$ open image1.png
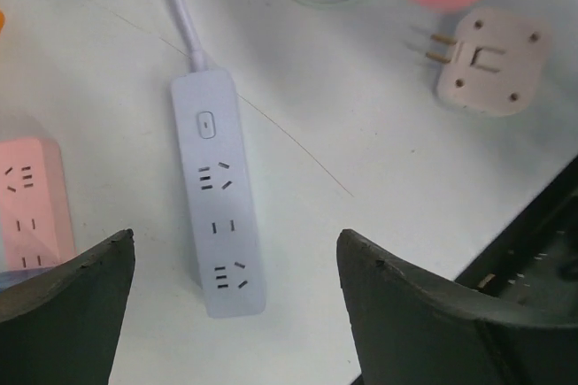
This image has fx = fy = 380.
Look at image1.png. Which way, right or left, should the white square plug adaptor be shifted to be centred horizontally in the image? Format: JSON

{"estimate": "left"}

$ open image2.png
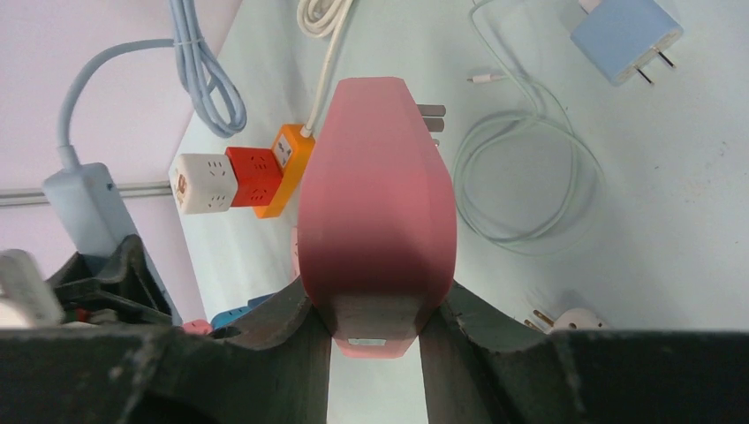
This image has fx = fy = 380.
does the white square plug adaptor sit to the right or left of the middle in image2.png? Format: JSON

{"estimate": "left"}

